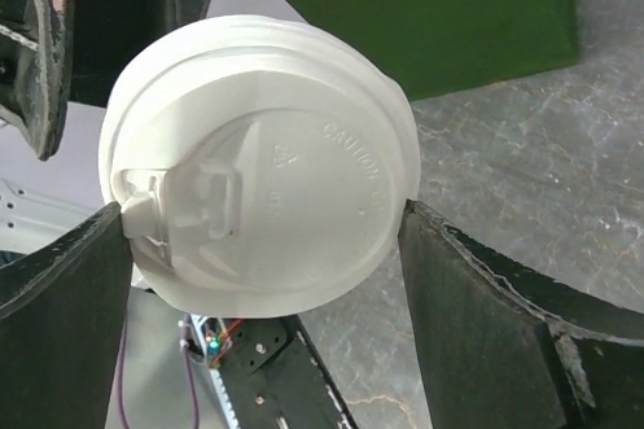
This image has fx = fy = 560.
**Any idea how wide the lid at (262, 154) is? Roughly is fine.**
Around 8 centimetres, I'd say.

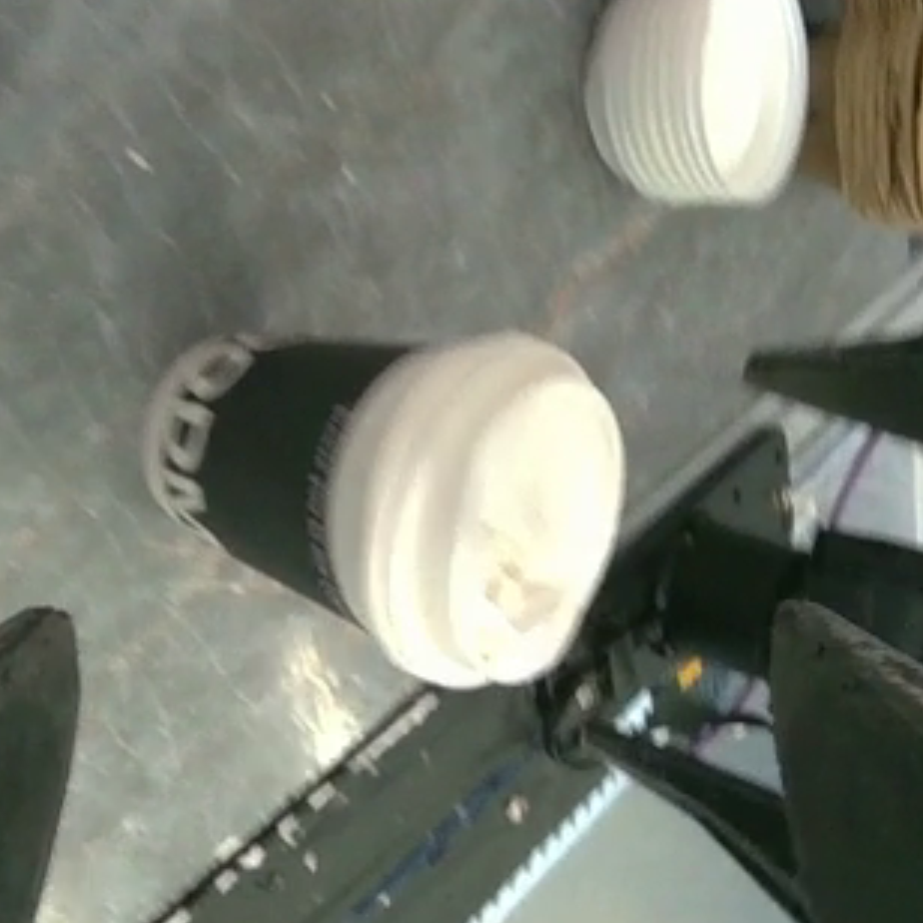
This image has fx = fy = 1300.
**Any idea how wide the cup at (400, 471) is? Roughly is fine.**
Around 8 centimetres, I'd say.

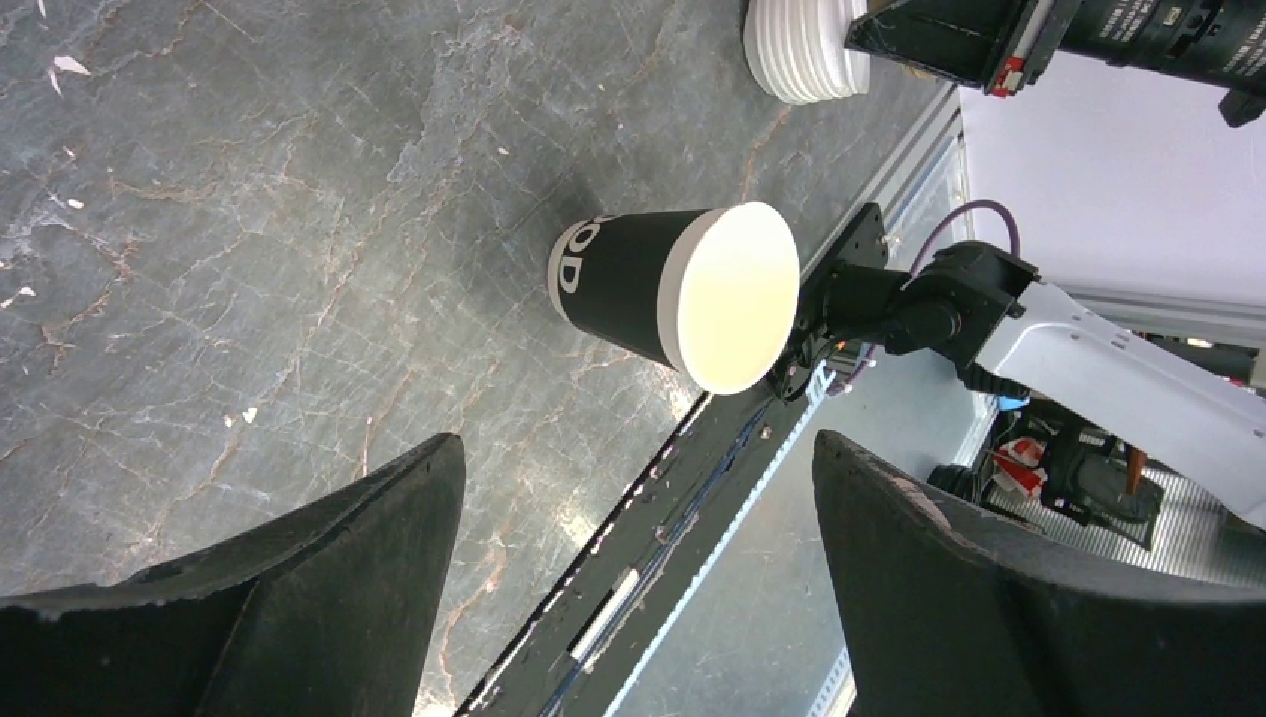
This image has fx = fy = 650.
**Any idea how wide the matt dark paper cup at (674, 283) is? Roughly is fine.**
Around 7 centimetres, I'd say.

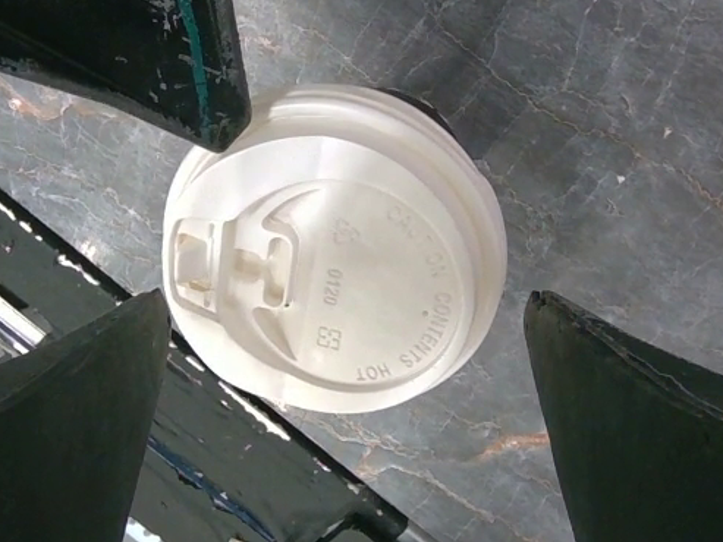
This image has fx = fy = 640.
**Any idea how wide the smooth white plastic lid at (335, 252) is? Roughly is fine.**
Around 8 centimetres, I'd say.

